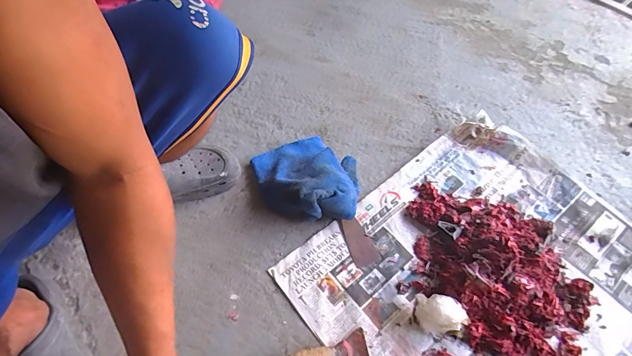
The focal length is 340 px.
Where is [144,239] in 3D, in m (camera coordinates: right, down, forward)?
(-0.163, 0.058, 0.319)

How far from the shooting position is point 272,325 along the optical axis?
1.877 ft

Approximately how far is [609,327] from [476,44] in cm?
81.1

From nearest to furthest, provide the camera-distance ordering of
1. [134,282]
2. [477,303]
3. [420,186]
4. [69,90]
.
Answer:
[69,90]
[134,282]
[477,303]
[420,186]

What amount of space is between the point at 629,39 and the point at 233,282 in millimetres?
1395

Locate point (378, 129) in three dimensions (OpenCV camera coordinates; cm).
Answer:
(15.2, -11.7, 82.8)

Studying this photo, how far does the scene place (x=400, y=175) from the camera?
747 millimetres

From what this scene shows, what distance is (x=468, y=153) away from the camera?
2.580 feet

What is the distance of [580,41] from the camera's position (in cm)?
109.9

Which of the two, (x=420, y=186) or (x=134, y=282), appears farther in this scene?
(x=420, y=186)

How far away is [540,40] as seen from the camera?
1.088 meters

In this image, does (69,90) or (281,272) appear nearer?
(69,90)

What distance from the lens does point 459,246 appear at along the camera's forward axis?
2.110 feet

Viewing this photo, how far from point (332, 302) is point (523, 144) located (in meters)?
0.566

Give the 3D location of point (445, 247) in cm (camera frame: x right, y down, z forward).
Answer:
(24.9, 13.5, 66.0)

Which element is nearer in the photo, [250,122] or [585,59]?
[250,122]

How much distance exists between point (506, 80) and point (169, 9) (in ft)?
3.051

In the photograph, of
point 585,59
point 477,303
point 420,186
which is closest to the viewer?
point 477,303

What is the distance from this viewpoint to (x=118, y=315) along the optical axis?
33.4cm

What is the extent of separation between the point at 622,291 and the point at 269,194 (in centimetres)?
69.3

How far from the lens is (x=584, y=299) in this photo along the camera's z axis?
0.621 metres

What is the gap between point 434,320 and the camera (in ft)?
1.815

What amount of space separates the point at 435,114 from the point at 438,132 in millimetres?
65
